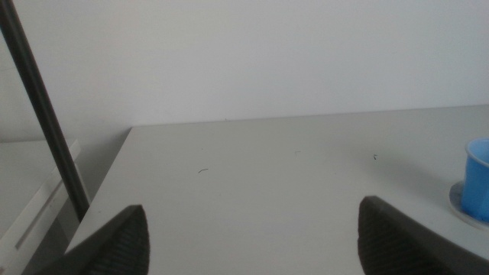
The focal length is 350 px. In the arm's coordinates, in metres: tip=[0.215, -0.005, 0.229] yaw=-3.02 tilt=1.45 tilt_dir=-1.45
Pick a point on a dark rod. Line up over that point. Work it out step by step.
Dark rod: at (42, 114)
Where the gripper would land: below the picture
Error right in the picture ≈ -0.224 m
Error up in the picture ≈ 0.255 m
Picture right, in the arm's axes = (cos(yaw), sin(yaw)) = (cos(-3.02), sin(-3.02)) = (-0.993, -0.121)
Picture up, in the arm's axes = (-sin(yaw), cos(yaw)) = (0.121, -0.993)
Move = error right × picture right + error up × picture up = -0.224 × (-0.993, -0.121) + 0.255 × (0.121, -0.993) = (0.253, -0.226) m
Goal = tip + move = (0.215, -0.005) + (0.253, -0.226) = (0.468, -0.231) m
Distance to move = √(0.253² + (-0.226)²) = 0.339 m
Lined up before the move (within 0.02 m)? 0.339 ≥ 0.02, so no
